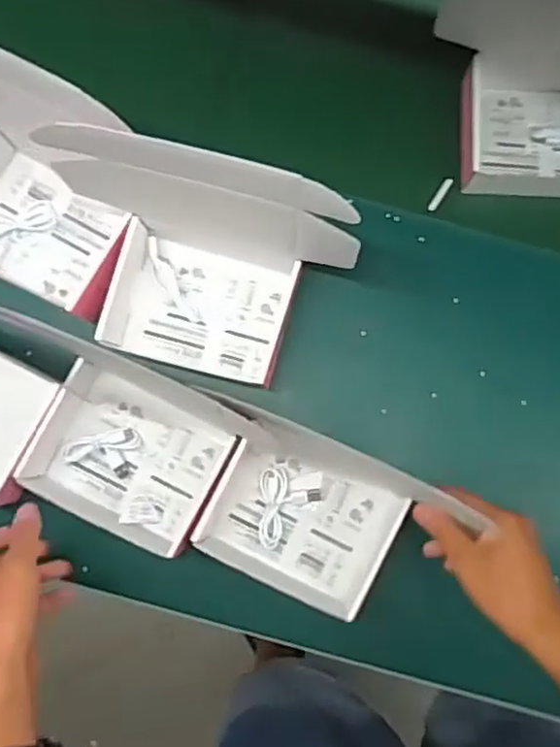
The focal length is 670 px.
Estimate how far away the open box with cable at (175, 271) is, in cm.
57.4
